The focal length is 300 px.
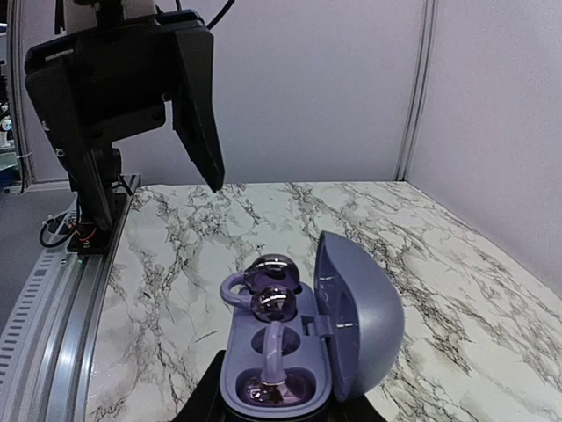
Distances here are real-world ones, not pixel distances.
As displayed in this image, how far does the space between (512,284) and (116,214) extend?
2.307 ft

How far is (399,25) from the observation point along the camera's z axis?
67.6 centimetres

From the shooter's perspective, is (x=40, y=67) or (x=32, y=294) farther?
(x=32, y=294)

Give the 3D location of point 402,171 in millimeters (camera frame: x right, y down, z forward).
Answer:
(393, -112, 863)

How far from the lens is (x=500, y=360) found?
264mm

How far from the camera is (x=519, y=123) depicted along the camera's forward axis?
1.557ft

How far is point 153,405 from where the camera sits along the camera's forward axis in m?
0.210

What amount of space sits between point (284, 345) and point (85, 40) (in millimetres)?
157

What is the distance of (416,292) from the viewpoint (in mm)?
383

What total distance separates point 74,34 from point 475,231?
728 mm

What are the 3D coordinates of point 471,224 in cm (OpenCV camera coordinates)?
(47.6, 3.8, 61.9)

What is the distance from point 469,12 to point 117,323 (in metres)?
0.941

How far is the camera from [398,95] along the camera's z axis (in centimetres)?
76.8

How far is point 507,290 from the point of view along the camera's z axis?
38.5 cm

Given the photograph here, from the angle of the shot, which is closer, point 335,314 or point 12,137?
point 335,314

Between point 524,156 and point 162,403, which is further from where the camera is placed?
point 524,156

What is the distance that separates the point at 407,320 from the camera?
333 millimetres
